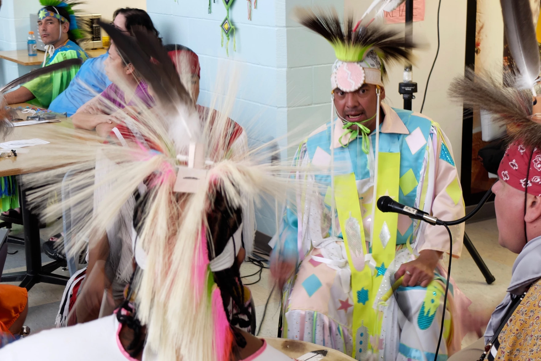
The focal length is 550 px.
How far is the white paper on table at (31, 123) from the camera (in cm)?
321.7
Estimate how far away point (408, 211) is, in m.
1.554
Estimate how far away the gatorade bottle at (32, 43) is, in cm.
536.7
